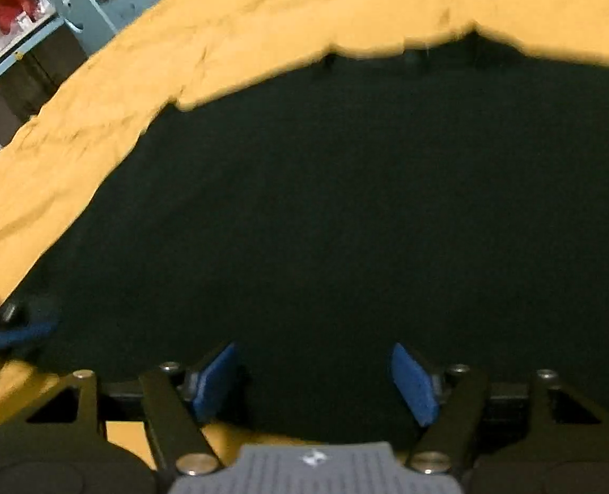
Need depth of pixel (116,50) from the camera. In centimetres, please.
around 75.5 cm

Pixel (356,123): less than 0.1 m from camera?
nope

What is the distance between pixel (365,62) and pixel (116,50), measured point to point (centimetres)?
around 67.8 cm

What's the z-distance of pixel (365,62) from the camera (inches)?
around 14.3 in

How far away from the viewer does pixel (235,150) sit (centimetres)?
around 31.5 cm

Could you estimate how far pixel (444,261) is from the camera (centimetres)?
around 20.0 cm

